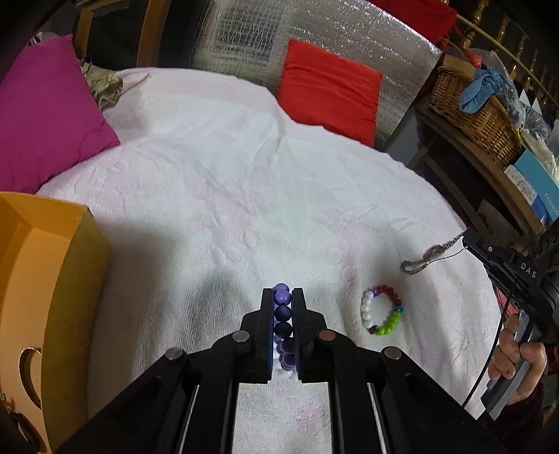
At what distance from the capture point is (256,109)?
1.301ft

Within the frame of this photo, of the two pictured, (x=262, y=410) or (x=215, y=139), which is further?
(x=215, y=139)

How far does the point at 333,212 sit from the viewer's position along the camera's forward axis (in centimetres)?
29.2

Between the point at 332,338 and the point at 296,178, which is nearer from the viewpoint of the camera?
the point at 332,338

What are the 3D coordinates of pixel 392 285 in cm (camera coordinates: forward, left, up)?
(24.2, -14.4, -5.8)

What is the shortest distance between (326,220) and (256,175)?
0.390 ft

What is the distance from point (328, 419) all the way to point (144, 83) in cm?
63.8

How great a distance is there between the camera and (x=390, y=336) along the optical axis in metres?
0.195

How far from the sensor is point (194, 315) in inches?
6.22

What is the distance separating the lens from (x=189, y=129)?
0.353 meters

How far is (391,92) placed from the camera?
69.3 centimetres

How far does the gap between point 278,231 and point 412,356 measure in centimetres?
21.8

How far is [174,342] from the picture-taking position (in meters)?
0.138

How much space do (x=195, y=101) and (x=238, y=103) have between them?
0.094 m

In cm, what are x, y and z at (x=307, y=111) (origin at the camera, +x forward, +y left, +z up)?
(59.9, -9.0, 41.5)

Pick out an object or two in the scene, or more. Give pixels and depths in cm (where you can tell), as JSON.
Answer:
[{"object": "open orange box", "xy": [52, 279]}, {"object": "purple bead bracelet", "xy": [282, 313]}, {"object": "wicker basket", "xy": [481, 129]}, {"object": "magenta cushion", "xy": [45, 115]}, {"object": "white towel", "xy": [210, 210], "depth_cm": 22.6}, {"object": "silver foil panel", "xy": [349, 38]}]

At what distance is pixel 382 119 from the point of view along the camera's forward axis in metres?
0.817

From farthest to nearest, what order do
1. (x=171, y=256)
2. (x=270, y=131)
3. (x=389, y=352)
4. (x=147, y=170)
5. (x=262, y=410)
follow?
(x=270, y=131) > (x=147, y=170) > (x=171, y=256) > (x=262, y=410) > (x=389, y=352)
